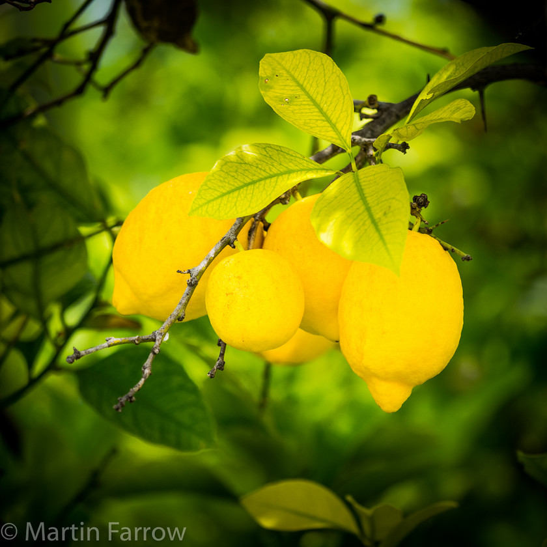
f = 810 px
- width (the citrus leaf at (252, 180)) (cm): 3.3
- spatial distance the ripe lemon at (401, 320) to the brown branch at (170, 320) (cm): 11.5
- camera-nearest of the dark shadowed leaf at (153, 402) and the brown branch at (170, 320): brown branch
